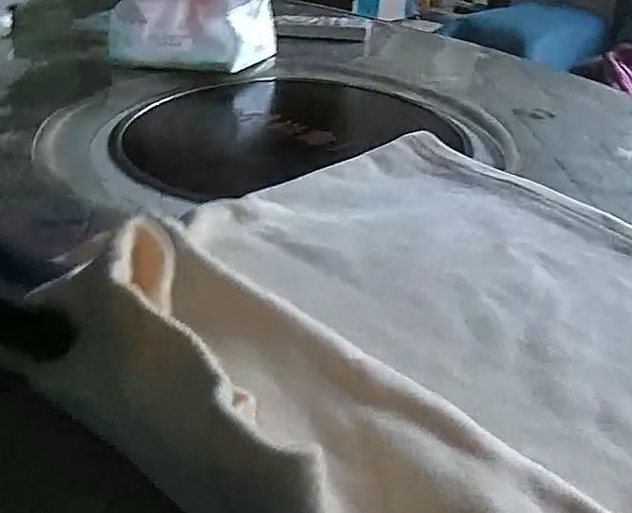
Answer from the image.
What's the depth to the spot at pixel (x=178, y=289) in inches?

10.5 inches

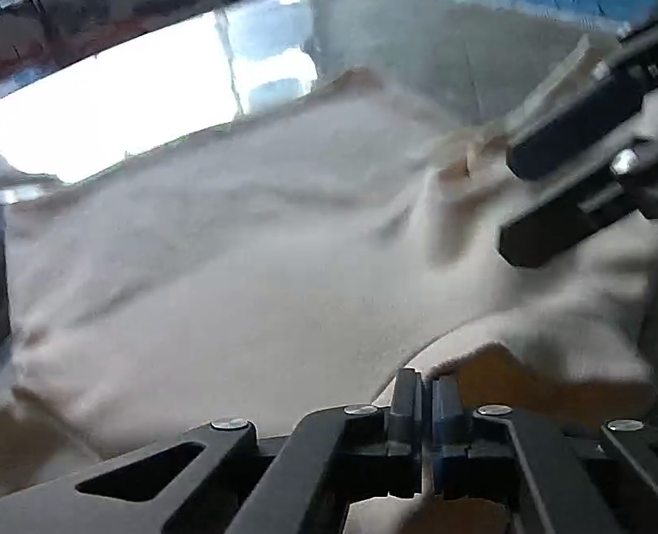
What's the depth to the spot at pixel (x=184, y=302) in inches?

10.7 inches

